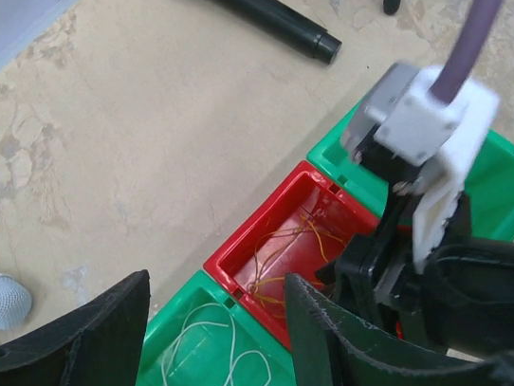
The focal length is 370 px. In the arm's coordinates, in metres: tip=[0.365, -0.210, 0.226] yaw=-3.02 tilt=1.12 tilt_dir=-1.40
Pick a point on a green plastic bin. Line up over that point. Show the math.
Green plastic bin: at (201, 368)
Going straight down, the gripper lands at: (237, 301)
Error right in the image ≈ -0.038 m
Error up in the image ≈ -0.056 m
Image right, in the arm's axes = (cos(yaw), sin(yaw)) = (cos(-3.02), sin(-3.02)) = (-0.993, -0.121)
Image up, in the arm's axes = (-sin(yaw), cos(yaw)) = (0.121, -0.993)
Move = error right × image right + error up × image up = -0.038 × (-0.993, -0.121) + (-0.056) × (0.121, -0.993) = (0.031, 0.060) m
Goal = tip + move = (0.365, -0.210) + (0.031, 0.060) = (0.396, -0.150) m
Length of the move = √(0.031² + 0.060²) = 0.068 m
Lined up before moving (within 0.02 m)? 0.068 ≥ 0.02, so no
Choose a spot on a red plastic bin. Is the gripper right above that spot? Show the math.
Red plastic bin: at (306, 222)
Going straight down, the gripper lands at: (237, 301)
Error right in the image ≈ 0.062 m
Error up in the image ≈ 0.079 m
Image right, in the arm's axes = (cos(yaw), sin(yaw)) = (cos(-3.02), sin(-3.02)) = (-0.993, -0.121)
Image up, in the arm's axes = (-sin(yaw), cos(yaw)) = (0.121, -0.993)
Move = error right × image right + error up × image up = 0.062 × (-0.993, -0.121) + 0.079 × (0.121, -0.993) = (-0.052, -0.086) m
Goal = tip + move = (0.365, -0.210) + (-0.052, -0.086) = (0.313, -0.296) m
Length of the move = √((-0.052)² + (-0.086)²) = 0.100 m
Lined up (within 0.02 m)? 0.100 ≥ 0.02, so no
